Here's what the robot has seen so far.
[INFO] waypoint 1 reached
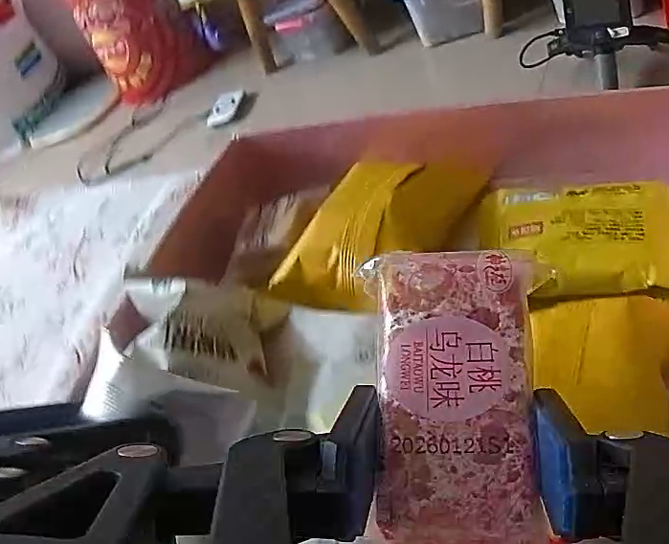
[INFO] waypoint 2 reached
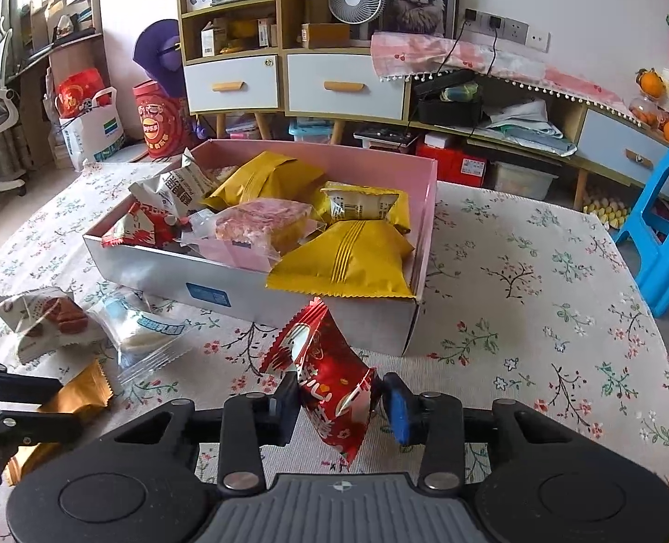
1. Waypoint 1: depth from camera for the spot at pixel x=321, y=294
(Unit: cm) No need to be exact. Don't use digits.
Twenty-eight centimetres.
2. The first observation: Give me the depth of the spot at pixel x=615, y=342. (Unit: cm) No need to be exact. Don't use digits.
Twenty centimetres.
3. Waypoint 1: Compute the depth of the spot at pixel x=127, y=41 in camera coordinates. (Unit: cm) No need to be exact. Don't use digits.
One hundred thirty-eight centimetres.
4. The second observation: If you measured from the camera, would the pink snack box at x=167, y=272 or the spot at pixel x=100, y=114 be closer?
The pink snack box at x=167, y=272.
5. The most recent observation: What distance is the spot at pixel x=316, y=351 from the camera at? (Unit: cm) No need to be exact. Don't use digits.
Thirteen centimetres.
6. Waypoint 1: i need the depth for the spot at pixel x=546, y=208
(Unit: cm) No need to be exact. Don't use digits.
Twenty-eight centimetres.
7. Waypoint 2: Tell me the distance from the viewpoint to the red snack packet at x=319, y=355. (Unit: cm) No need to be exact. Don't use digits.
Thirteen centimetres.
